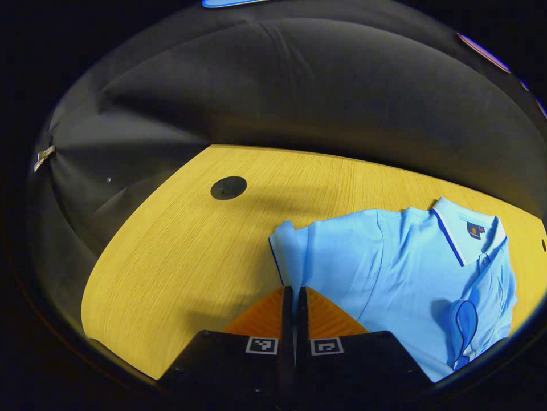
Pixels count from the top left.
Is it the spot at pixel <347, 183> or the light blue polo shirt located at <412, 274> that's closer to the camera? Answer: The light blue polo shirt located at <412, 274> is closer to the camera.
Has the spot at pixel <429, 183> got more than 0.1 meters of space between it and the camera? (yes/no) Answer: Yes.
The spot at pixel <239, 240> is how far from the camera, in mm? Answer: About 187 millimeters.
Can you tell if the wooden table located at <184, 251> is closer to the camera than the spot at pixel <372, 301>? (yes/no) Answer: No.
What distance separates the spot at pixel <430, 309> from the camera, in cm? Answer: It's 10.2 centimeters away.
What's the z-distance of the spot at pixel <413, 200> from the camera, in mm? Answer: Approximately 200 millimeters.
